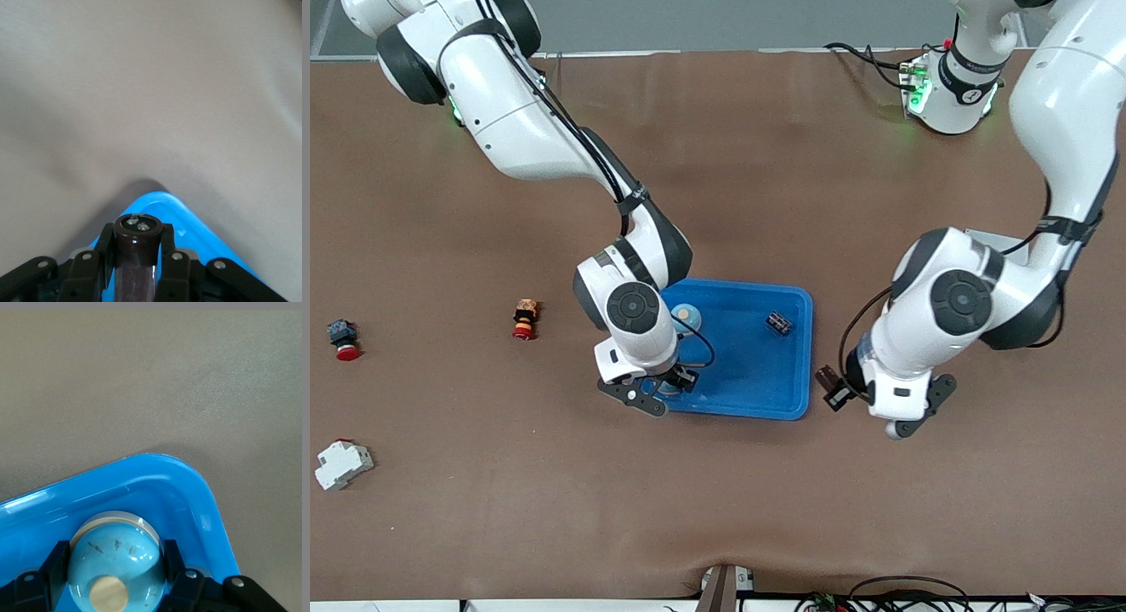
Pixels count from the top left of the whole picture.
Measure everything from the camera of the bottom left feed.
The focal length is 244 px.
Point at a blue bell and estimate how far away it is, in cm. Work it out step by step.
Pixel: (115, 562)
Endpoints: (69, 561), (163, 561)
Size in pixels = 163 - 69 = 94 px
Physical size ≈ 5.3 cm
Distance from the camera = focal length · physical size / size in pixels = 244 · 5.3 / 94 = 13.8 cm
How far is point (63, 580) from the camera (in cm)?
13.9
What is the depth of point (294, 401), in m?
0.159
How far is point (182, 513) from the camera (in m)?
0.151
